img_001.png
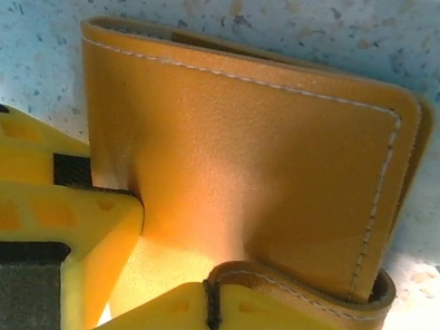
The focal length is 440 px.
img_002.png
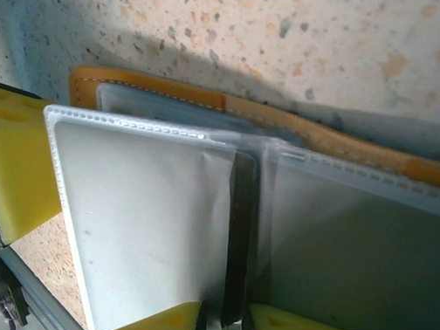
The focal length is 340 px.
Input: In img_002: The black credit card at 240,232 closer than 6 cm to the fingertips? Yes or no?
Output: yes
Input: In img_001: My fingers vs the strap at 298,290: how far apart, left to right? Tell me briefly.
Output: 1.7 cm right.
